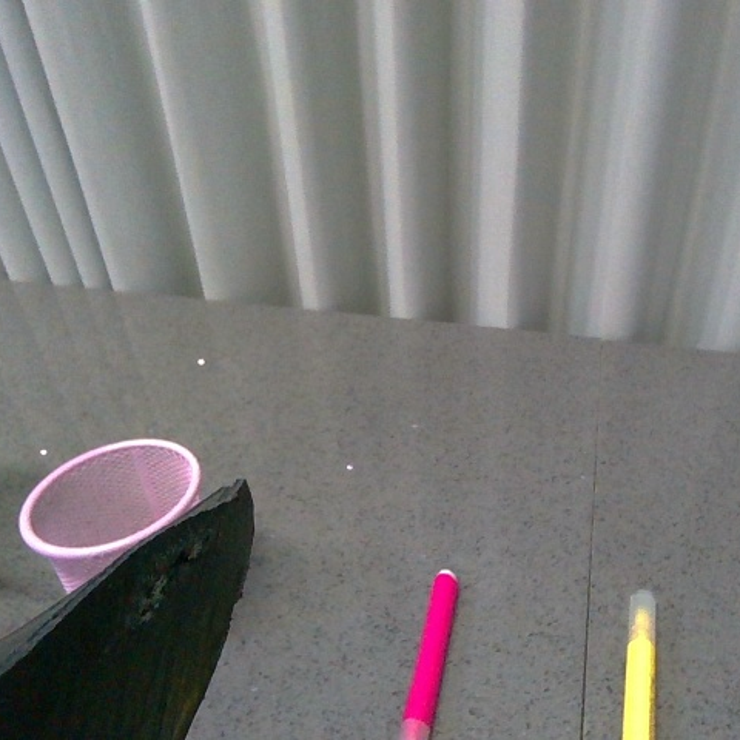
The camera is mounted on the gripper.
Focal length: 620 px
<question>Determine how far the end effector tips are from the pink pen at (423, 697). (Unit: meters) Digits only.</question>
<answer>0.258</answer>
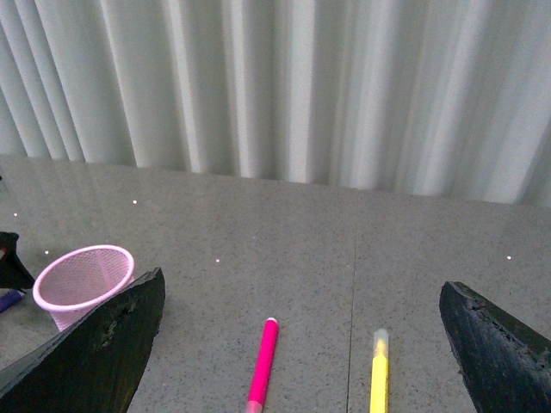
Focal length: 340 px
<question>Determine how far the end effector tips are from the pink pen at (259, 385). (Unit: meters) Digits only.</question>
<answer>0.260</answer>
